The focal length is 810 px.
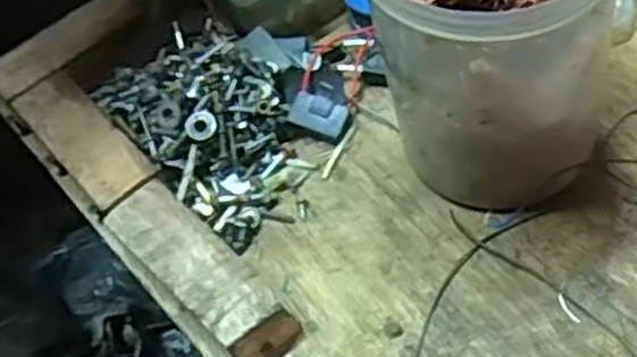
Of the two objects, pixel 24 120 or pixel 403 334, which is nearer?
pixel 403 334

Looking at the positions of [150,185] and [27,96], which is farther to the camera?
[27,96]

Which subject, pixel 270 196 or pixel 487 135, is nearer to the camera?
pixel 487 135

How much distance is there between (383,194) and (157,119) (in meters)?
0.149

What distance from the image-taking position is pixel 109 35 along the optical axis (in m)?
0.581

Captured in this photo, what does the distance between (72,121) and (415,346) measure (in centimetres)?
26.4

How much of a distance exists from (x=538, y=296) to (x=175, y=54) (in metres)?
0.278

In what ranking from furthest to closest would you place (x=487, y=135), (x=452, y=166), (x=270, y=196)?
(x=270, y=196)
(x=452, y=166)
(x=487, y=135)

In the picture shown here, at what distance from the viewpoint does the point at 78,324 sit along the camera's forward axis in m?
0.764

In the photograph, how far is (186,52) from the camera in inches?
21.55

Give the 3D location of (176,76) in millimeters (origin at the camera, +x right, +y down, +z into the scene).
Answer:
(-87, -65, 540)

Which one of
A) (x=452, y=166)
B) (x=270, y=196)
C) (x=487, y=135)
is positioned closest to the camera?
(x=487, y=135)

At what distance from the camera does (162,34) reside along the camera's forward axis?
1.895ft

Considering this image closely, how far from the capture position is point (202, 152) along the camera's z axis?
1.769 feet

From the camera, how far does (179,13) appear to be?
0.583 m

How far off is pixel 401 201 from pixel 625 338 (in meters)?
0.161

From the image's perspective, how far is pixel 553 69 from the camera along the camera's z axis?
1.305ft

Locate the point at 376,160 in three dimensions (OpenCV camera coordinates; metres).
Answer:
(0.039, -0.012, 0.535)

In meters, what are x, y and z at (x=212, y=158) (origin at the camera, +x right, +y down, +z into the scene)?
(-0.065, -0.013, 0.540)

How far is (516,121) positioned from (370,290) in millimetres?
138

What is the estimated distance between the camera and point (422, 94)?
1.374 ft

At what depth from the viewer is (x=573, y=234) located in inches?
18.73

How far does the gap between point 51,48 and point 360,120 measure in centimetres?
21.5
